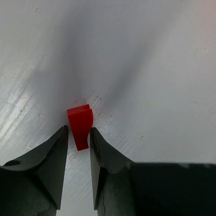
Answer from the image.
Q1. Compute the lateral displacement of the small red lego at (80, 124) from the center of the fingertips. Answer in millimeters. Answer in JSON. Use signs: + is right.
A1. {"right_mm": 2}

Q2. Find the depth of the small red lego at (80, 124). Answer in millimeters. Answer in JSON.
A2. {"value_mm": 141}

